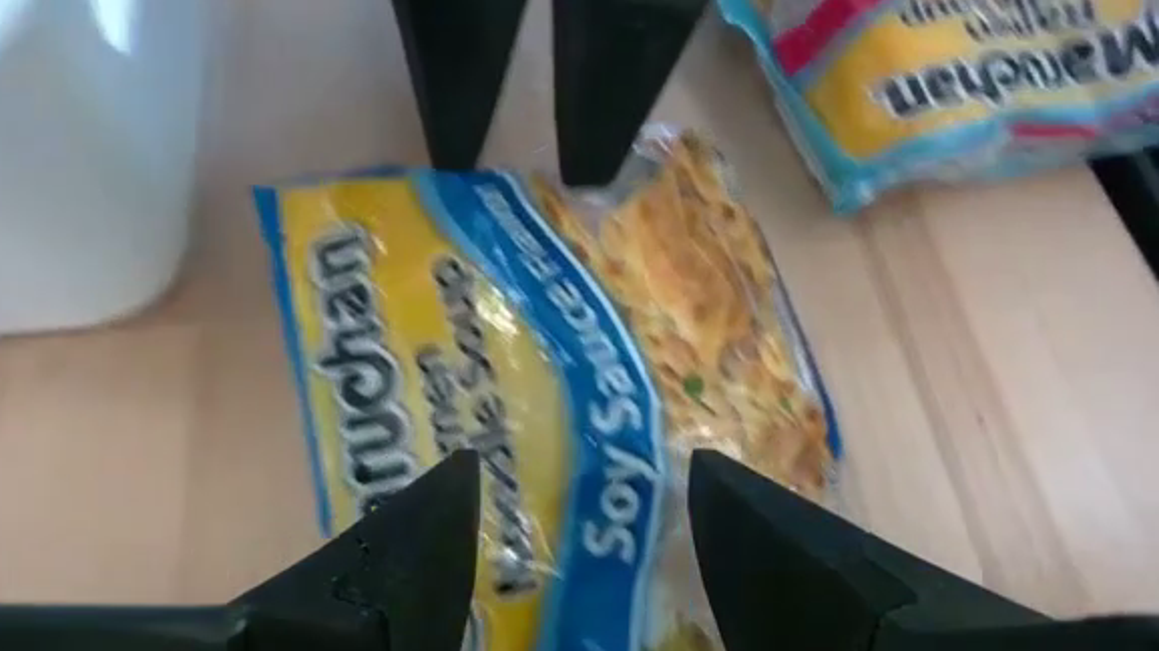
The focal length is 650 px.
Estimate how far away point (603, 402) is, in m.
0.119
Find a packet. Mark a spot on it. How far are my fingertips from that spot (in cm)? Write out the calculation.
Where the fingertips would meet: pixel (582, 474), depth ≈ 11.0 cm
Packet: pixel (537, 324), depth ≈ 12.7 cm
Ahead = object depth - fingertip depth = 12.7 - 11.0 = 1.7 cm
Right of the fingertips ≈ -0.7 cm
Down from the fingertips ≈ -2.6 cm
Straight-line distance = sqrt(ahead^2 + right^2 + down^2) = sqrt(1.7^2 + (-0.7)^2 + (-2.6)^2) = 3.2 cm
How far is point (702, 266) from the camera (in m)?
0.135
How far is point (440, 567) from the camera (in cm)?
7.7
